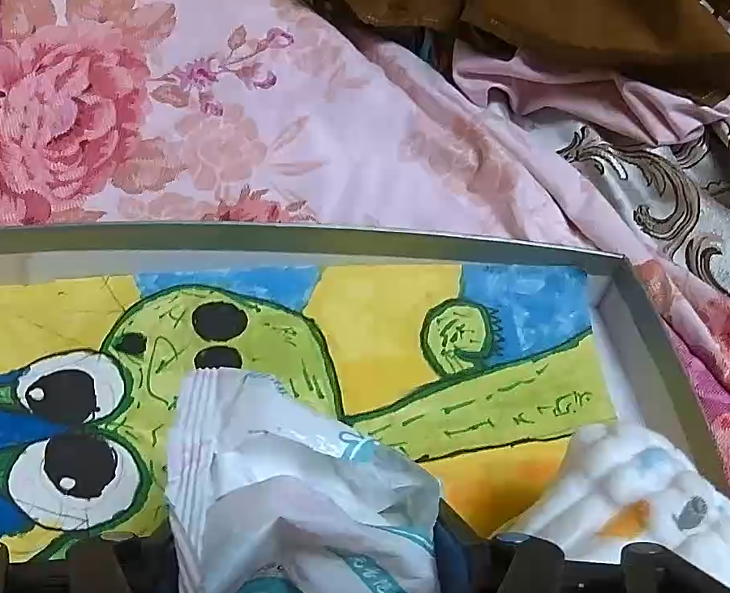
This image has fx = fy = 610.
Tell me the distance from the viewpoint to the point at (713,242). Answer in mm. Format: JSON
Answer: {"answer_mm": 298}
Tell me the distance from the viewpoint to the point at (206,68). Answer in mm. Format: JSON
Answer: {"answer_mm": 368}
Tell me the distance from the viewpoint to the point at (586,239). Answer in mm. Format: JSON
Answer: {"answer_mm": 329}
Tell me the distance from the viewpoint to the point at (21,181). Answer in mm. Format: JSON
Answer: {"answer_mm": 305}
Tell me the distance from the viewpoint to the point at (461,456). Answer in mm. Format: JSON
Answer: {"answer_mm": 229}
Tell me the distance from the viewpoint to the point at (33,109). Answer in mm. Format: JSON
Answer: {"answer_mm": 323}
